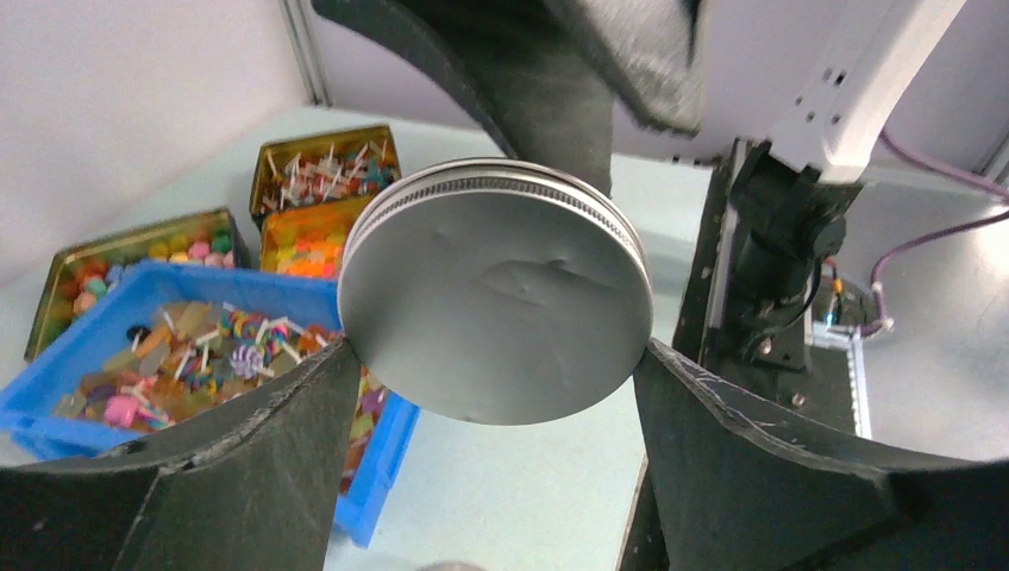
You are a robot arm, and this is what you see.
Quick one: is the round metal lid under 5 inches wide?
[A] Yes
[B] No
A

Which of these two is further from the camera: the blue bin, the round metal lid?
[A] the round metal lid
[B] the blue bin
B

